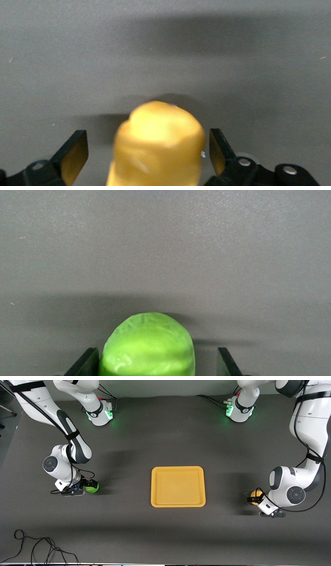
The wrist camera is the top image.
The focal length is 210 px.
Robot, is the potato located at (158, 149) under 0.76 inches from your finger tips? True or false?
false
